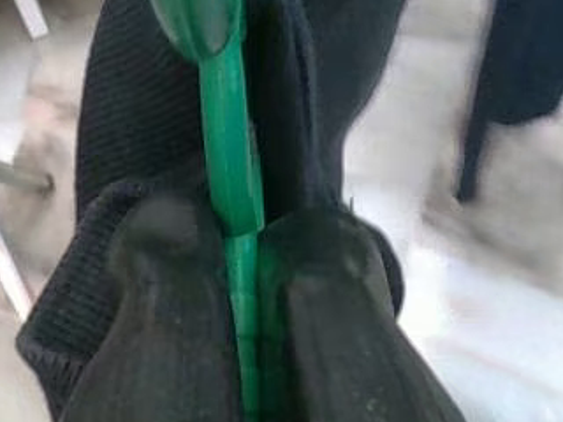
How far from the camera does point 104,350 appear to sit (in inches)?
2.62

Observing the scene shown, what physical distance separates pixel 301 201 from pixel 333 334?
1.62 inches

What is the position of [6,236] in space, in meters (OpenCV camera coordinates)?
(-0.295, 0.028, 0.735)

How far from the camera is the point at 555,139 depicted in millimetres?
1063

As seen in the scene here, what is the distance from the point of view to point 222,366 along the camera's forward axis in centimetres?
6.3

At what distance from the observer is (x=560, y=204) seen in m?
0.995

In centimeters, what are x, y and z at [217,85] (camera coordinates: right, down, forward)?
(-0.7, -1.4, 8.2)

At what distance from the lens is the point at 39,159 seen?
1.138m

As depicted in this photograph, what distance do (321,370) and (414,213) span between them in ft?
3.137

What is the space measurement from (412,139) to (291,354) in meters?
1.041

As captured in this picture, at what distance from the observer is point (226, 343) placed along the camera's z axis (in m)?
0.066

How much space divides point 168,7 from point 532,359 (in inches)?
34.50

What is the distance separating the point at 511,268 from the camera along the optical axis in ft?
3.089

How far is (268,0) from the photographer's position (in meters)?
0.092

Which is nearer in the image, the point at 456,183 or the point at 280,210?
the point at 280,210

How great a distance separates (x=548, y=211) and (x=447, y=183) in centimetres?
13.1

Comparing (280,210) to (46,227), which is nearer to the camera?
(280,210)

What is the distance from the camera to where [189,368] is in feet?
0.203

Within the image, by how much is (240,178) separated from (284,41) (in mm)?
20

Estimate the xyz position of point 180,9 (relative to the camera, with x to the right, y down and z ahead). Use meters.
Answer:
(-0.010, -0.020, 0.069)
